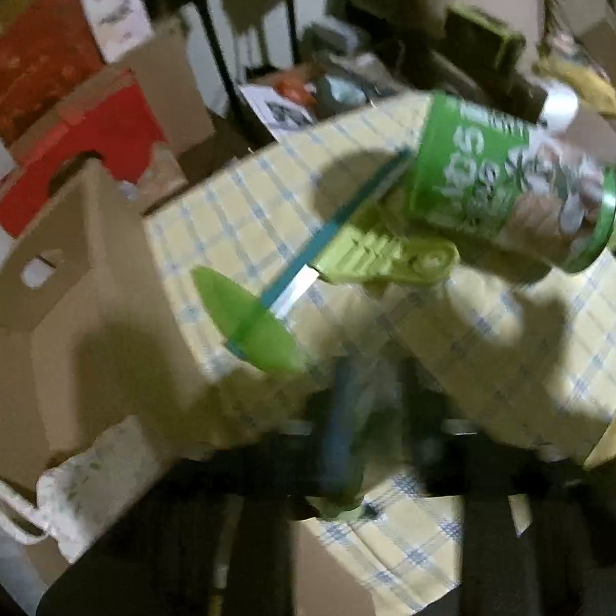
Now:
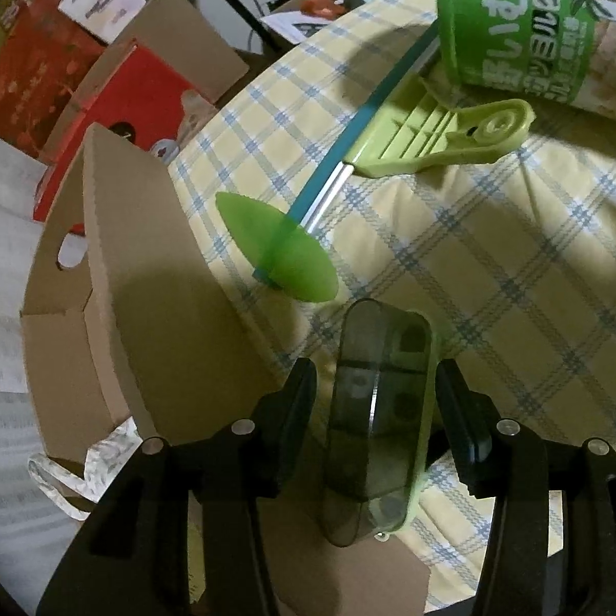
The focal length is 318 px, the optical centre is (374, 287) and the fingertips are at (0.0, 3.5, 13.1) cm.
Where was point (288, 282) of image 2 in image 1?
[254, 354]
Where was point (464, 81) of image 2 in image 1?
[411, 217]
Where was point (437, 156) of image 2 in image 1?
[384, 277]
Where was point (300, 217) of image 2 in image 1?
[269, 303]
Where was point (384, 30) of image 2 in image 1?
[354, 149]
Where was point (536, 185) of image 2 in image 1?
[452, 301]
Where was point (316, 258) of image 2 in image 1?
[280, 338]
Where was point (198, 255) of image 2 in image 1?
[169, 315]
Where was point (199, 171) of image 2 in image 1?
[175, 237]
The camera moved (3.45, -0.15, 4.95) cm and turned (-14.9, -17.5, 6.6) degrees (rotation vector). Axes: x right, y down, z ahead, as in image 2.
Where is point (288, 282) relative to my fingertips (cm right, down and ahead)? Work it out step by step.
In image 1: (254, 354)
Lens distortion: too large to triangulate
Depth by eye ≈ 16.5 cm
Right of the camera = (x - centre x) · depth / focal length = (288 - 374) · 16.5 / 318 = -4.5 cm
Down from the camera = (y - centre y) · depth / focal length = (282 - 287) · 16.5 / 318 = -0.3 cm
From the fingertips = (right, down, depth) - fingertips = (-4.5, -0.3, 16.5) - (0.0, 3.5, 13.1) = (-4.5, -3.8, 3.4) cm
If I closed now, would that point be between the fingertips? no
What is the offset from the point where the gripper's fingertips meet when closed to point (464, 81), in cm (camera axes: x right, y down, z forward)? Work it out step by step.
In image 1: (411, 217)
Lens distortion: too large to triangulate
Depth by eye ≈ 13.6 cm
Right of the camera ≈ 4.7 cm
Down from the camera ≈ -10.8 cm
From the fingertips = (right, down, depth) - fingertips = (4.7, -10.8, 13.6) - (0.0, 3.5, 13.1) = (4.7, -14.3, 0.5) cm
If I closed now, would that point be between the fingertips? no
